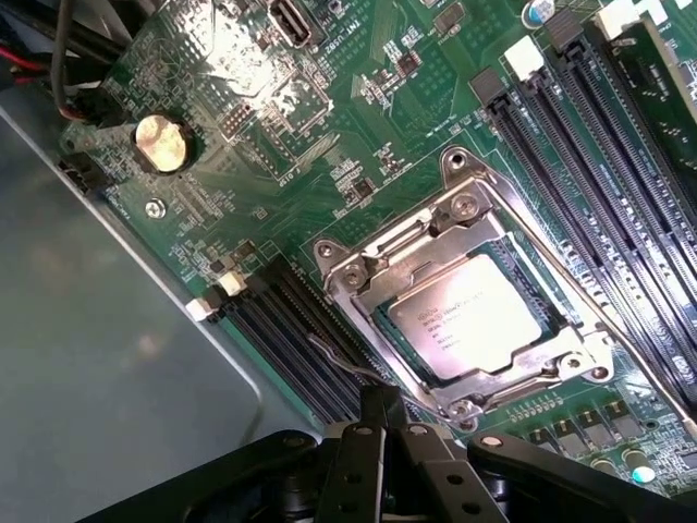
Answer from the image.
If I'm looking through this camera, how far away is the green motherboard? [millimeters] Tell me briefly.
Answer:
Estimated at 143mm.
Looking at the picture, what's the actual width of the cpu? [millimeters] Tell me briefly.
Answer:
Best guess: 43mm.
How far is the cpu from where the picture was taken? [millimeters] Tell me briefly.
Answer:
Roughly 152mm.
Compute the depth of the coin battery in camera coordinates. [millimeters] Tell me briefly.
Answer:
153mm from the camera.
